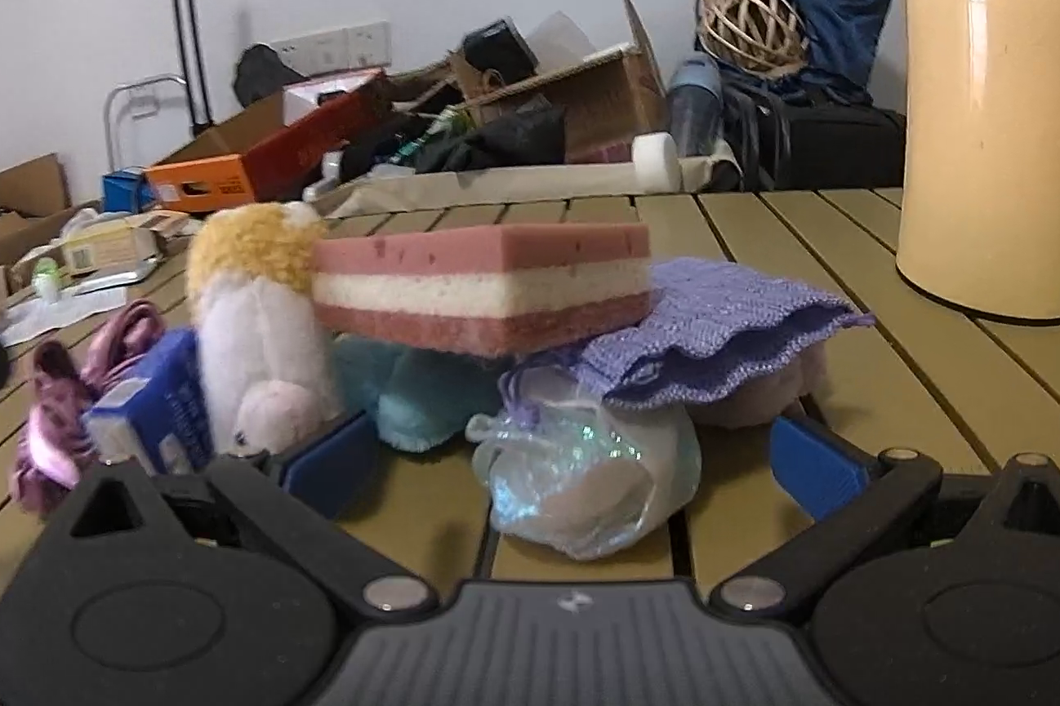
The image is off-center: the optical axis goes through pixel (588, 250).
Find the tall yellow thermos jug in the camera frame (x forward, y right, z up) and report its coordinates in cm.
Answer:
23.5, 22.1, 11.0
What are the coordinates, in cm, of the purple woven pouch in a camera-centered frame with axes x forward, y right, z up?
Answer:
16.6, 4.0, -1.6
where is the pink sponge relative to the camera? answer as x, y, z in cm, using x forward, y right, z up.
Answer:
14.7, -2.1, -0.5
